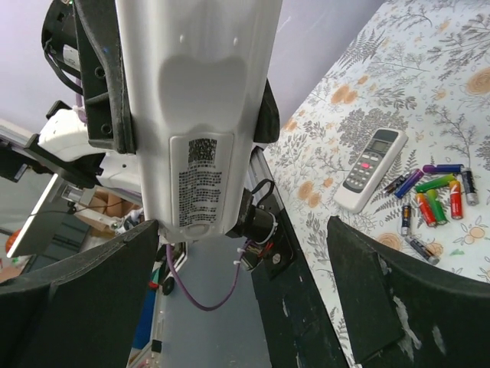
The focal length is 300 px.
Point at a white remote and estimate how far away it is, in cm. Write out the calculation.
Position in the image: (353, 195)
Endpoints: (344, 207), (395, 129)
Span in pixels = √((395 - 344)² + (207 - 129)²) = 93 px
Real span ≈ 13.1 cm
Depth = focal length × real span / span in pixels = 300 × 13.1 / 93 = 42.3 cm
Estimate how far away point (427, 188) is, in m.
0.35
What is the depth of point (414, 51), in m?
0.49
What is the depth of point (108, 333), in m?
0.10
